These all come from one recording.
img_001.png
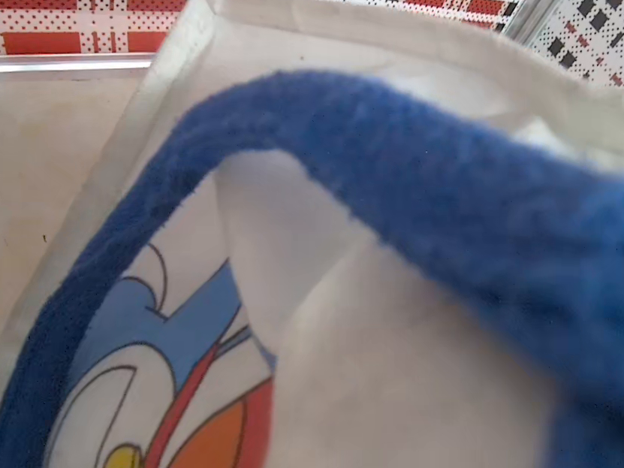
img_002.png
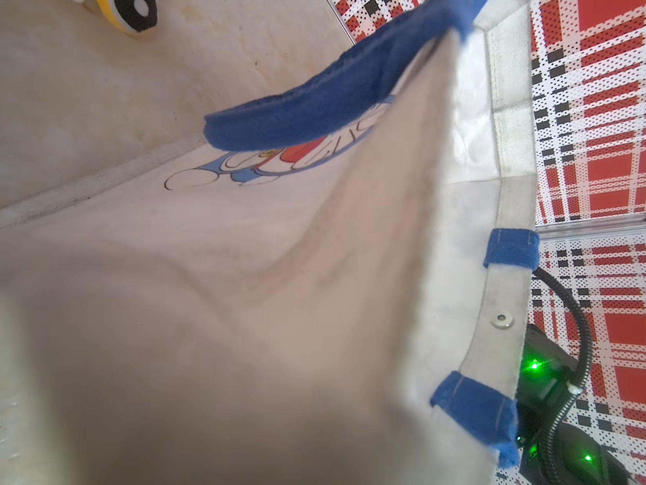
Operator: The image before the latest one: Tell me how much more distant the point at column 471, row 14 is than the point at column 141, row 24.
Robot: roughly 21 cm
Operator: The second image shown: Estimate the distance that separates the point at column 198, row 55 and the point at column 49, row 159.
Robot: roughly 16 cm
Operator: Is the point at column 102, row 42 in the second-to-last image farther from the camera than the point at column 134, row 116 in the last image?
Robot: yes
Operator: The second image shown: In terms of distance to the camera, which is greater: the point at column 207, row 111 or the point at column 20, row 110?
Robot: the point at column 207, row 111
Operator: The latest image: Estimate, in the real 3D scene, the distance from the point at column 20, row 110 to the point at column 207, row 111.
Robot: roughly 13 cm
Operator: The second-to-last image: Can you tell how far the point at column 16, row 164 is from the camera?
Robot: roughly 45 cm
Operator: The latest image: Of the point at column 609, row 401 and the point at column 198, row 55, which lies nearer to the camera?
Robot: the point at column 198, row 55
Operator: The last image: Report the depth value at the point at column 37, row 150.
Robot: roughly 19 cm
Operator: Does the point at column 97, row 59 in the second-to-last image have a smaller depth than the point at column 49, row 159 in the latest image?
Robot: no
